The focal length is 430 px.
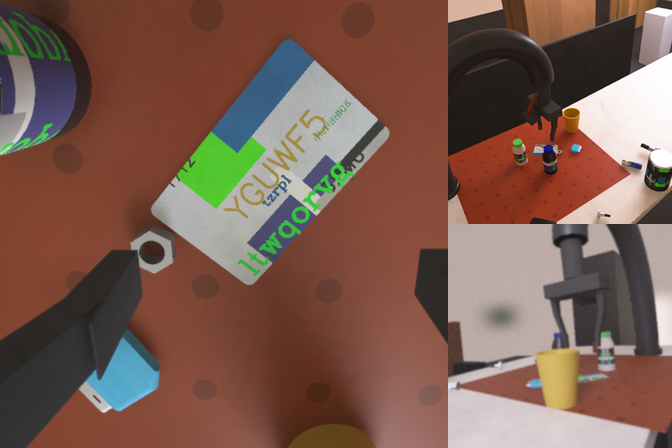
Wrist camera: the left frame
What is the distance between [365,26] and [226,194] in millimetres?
80

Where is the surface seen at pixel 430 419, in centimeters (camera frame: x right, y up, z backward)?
(10.1, -9.6, -20.3)

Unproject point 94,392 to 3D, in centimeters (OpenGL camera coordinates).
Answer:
(-5.8, -7.5, -19.6)

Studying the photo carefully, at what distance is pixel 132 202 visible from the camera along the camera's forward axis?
17.5 cm

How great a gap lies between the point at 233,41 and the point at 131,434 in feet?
0.612

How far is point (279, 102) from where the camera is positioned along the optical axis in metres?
0.158

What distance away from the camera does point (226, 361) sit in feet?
0.649

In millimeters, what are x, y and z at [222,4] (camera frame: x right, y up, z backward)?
(0, 78, -150)

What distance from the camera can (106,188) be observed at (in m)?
0.174

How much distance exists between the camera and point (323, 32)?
15.0 cm

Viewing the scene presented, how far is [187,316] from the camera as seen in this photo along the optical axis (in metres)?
0.191

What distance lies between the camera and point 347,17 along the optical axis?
148 mm

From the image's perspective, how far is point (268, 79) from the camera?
6.14 inches

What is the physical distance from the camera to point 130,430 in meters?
0.214
